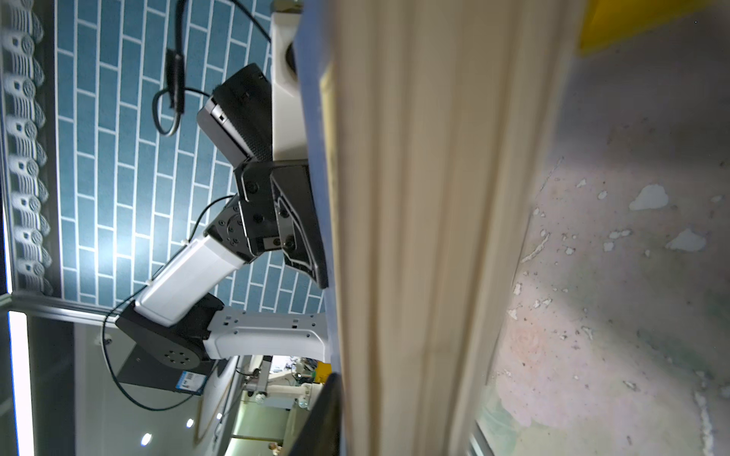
From where the picture was taken, pixel [573, 312] is about twenty-one centimetres away.
Pixel [584, 57] appears at a camera distance of twenty-five centimetres.
Along the camera's viewing axis, pixel [136, 50] is fifty-five centimetres out.
Of pixel [84, 193] and pixel [588, 230], the shallower in depth is pixel [588, 230].
Along the camera's viewing axis, pixel [668, 271] is sixteen centimetres out.
Pixel [562, 425] is at a depth of twenty centimetres.
